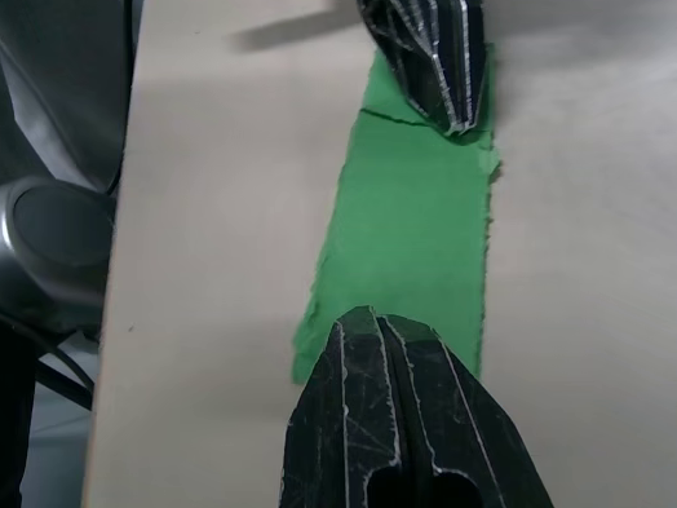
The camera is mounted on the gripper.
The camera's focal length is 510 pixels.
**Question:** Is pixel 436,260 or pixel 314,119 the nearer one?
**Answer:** Pixel 436,260.

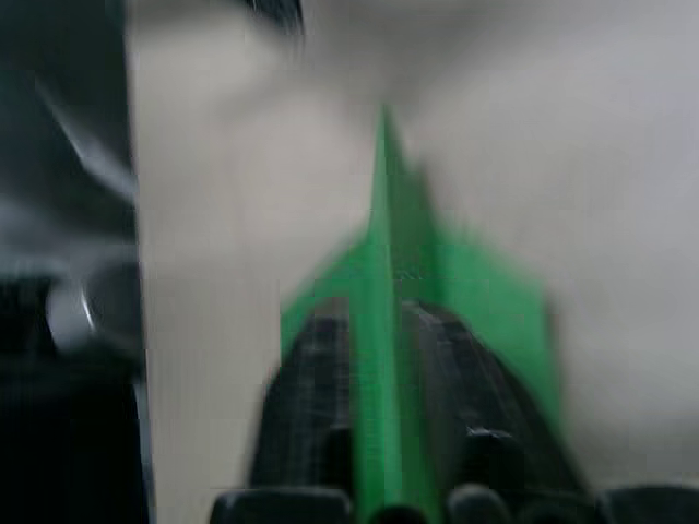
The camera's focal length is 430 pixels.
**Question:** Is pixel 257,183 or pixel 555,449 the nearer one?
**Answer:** Pixel 555,449.

